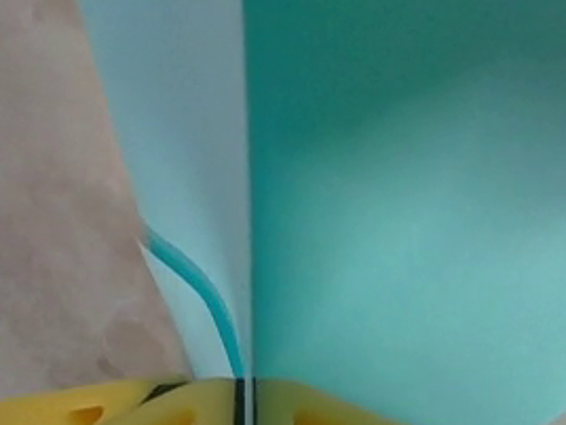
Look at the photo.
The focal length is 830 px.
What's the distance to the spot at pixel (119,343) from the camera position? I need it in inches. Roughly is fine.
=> 8 inches
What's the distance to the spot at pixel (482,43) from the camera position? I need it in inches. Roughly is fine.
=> 4 inches
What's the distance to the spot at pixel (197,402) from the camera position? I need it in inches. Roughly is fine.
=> 3 inches
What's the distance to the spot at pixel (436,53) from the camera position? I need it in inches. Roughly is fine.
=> 4 inches
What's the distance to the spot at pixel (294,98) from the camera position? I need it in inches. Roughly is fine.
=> 5 inches
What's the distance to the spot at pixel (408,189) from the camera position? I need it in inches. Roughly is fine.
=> 5 inches
